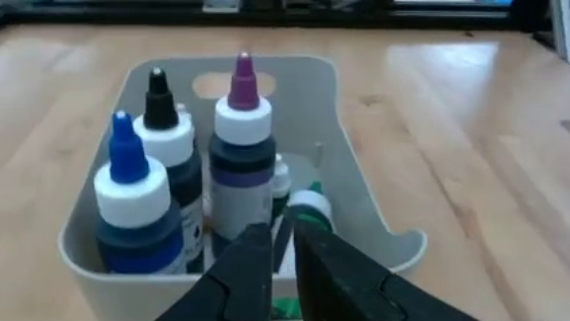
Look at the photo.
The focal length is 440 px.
**Question:** How far from pixel 302,180 is the tall blue-capped bottle at pixel 131,202? Answer in a sentence.
**Answer:** The vector from the tall blue-capped bottle at pixel 131,202 to pixel 302,180 has a length of 18.0 centimetres.

**Question:** Along the viewing direction, how far away is the tall blue-capped bottle at pixel 131,202? Answer in a sentence.
**Answer:** The tall blue-capped bottle at pixel 131,202 sits 15.1 centimetres from the camera.

**Question:** Depth-wise, pixel 541,216 or pixel 46,111: which comes first? Answer in a sentence.
**Answer:** Between pixel 541,216 and pixel 46,111, the one more in the foreground is pixel 541,216.

**Question:** How far back from the lens is pixel 123,93? Answer in a sentence.
**Answer:** Measured from the camera, pixel 123,93 is 25.6 centimetres away.

**Question:** How far from the camera would you say pixel 155,213 is? Answer in a sentence.
**Answer:** From the look of it, pixel 155,213 is 15.7 centimetres from the camera.

